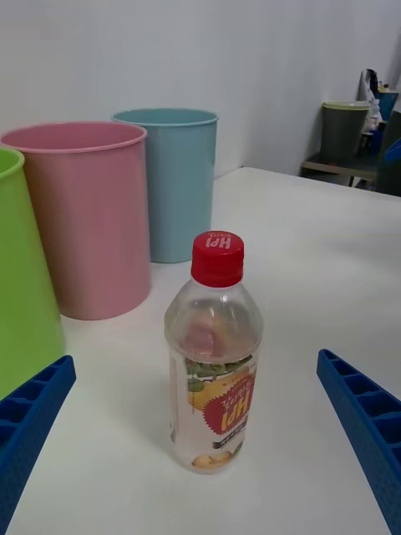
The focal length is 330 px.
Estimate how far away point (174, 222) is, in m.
0.52
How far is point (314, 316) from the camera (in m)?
0.45
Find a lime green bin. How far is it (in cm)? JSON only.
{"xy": [20, 284], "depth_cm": 29.0}
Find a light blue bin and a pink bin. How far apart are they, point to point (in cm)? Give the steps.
Light blue bin: at (175, 180), depth ≈ 47.6 cm
Pink bin: at (82, 213), depth ≈ 35.5 cm
Difference across the image ≈ 11.6 cm
Depth difference = 47.6 - 35.5 = 12.1 cm
Distance = √(difference across the image² + depth difference²) = √(11.6² + 12.1²) = 16.8 cm
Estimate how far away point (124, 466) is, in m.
0.29
